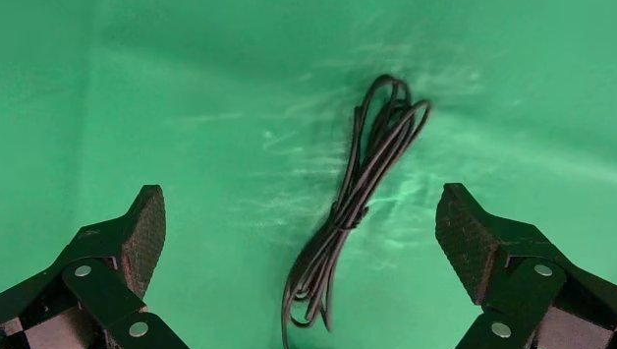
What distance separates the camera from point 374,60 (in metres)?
0.212

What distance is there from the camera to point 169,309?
235 mm

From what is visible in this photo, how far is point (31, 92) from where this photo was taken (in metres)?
0.194

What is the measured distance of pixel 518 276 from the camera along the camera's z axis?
10.1cm

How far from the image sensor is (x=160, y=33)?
194 mm

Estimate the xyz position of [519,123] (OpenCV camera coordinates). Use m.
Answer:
(0.109, -0.026, 0.231)

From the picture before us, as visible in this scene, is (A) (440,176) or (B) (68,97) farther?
(A) (440,176)

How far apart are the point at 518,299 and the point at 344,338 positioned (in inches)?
7.07

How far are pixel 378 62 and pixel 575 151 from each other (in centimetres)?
12.0

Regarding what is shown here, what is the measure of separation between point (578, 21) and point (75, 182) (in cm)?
26.3

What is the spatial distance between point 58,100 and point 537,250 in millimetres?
204

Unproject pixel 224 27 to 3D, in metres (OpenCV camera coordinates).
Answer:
(-0.039, -0.069, 0.198)

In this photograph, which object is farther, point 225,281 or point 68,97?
point 225,281

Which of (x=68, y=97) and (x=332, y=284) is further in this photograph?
(x=332, y=284)

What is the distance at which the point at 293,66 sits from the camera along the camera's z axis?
8.15 inches

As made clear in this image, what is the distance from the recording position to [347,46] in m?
0.208

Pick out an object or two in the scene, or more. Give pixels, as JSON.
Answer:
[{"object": "thin tied black wire", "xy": [358, 197]}]

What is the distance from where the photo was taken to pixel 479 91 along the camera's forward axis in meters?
0.223
